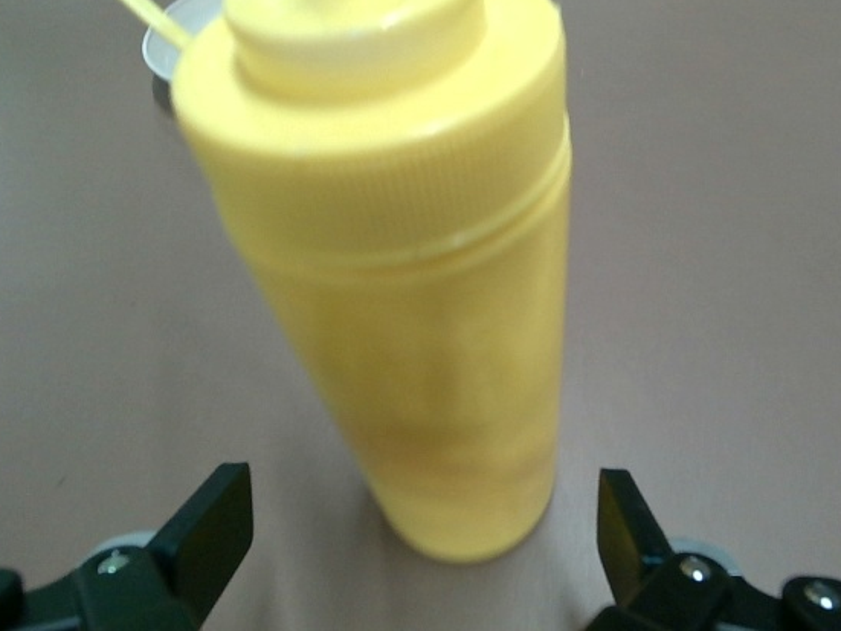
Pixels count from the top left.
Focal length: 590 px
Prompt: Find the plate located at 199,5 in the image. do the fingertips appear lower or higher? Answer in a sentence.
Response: In the image, the fingertips appear lower than the plate located at 199,5.

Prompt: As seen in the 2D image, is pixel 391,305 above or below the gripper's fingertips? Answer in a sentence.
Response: Pixel 391,305 appears above the gripper's fingertips in the 2D image.

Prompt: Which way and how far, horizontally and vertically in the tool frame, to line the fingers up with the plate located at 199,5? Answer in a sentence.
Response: To line the gripper up with the plate located at 199,5 in its own frame, it should move 19.5 cm to the left and 22.7 cm up.

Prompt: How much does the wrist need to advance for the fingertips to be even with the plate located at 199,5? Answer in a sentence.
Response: The forward offset of the plate located at 199,5 from the gripper's fingertips along the gripper's axis is 32.0 cm.

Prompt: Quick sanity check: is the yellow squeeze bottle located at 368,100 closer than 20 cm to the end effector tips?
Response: yes

